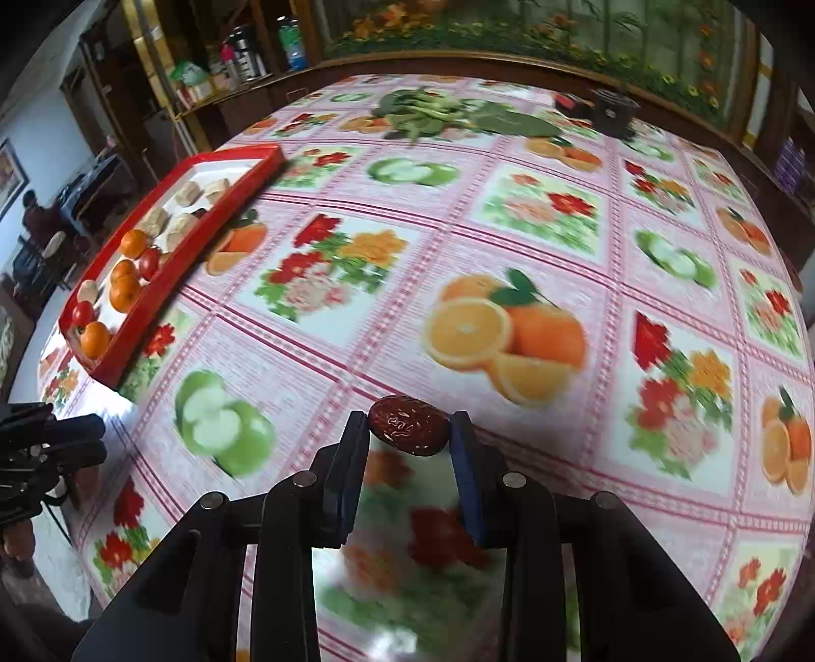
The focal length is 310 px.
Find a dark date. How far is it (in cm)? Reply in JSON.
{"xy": [411, 426], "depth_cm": 11.3}
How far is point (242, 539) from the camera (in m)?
0.061
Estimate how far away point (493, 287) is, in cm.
17.6
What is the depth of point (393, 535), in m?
0.116
